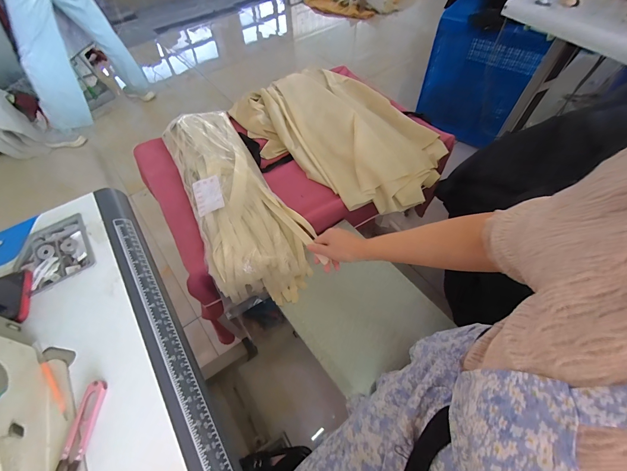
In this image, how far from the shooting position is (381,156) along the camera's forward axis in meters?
0.73

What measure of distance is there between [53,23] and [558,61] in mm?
2149

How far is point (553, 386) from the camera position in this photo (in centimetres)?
17.3

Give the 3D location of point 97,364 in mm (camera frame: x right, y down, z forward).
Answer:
(-250, 149, 334)

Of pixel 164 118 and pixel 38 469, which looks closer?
pixel 38 469

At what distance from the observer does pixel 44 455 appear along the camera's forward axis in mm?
279

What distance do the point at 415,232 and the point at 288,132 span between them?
1.682ft

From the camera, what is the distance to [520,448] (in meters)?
0.18

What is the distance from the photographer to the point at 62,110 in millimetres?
1583

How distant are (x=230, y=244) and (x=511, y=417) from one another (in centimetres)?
51.1

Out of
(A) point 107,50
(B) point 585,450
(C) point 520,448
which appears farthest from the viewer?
(A) point 107,50

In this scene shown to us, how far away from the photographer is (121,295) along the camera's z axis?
0.38m

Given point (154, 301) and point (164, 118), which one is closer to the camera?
point (154, 301)

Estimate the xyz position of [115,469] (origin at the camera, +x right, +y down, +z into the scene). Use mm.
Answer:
(-197, 232, 287)

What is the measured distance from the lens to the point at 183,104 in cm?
173.2

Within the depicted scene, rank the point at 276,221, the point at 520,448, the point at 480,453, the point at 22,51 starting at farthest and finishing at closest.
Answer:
the point at 22,51 > the point at 276,221 > the point at 480,453 > the point at 520,448

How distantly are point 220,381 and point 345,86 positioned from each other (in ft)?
3.37

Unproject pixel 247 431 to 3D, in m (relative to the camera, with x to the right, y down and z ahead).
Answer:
(-0.201, 0.598, 0.879)

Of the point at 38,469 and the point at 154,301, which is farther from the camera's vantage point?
the point at 154,301

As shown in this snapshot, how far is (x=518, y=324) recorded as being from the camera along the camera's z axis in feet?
0.70

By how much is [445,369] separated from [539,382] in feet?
0.74

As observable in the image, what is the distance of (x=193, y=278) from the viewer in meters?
0.60

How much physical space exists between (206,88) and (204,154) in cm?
131.9
